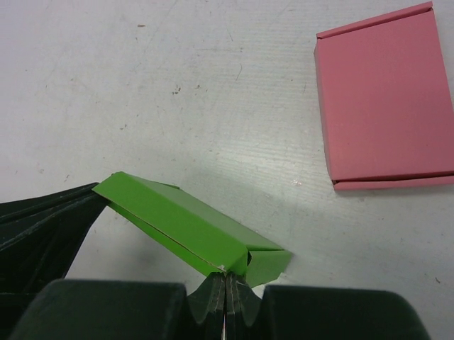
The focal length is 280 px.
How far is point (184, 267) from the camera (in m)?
0.259
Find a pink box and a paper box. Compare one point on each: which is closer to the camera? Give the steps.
Pink box: at (386, 112), depth ≈ 19.1 cm
Paper box: at (199, 234), depth ≈ 15.8 cm
Depths: 15.8 < 19.1
Closer to the camera: paper box
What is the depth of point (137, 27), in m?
0.329
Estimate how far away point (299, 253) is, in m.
0.222
